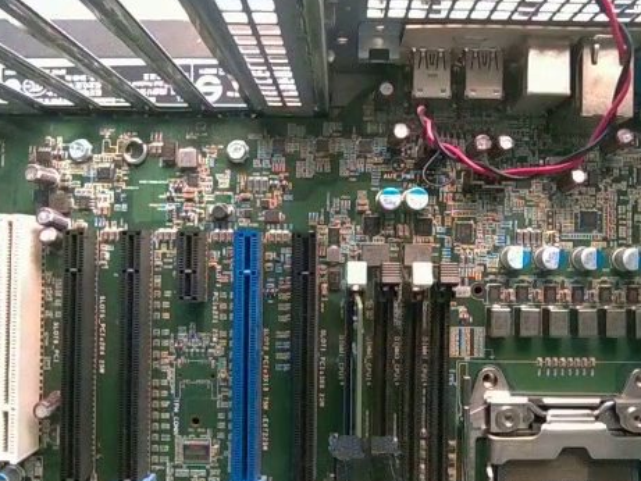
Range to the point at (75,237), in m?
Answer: 0.198 m.
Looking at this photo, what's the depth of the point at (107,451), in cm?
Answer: 20.3 cm.
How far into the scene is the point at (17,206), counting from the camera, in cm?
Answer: 20.6 cm.
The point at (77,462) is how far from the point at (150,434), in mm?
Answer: 26 mm.
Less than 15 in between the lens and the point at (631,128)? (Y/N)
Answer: Y.
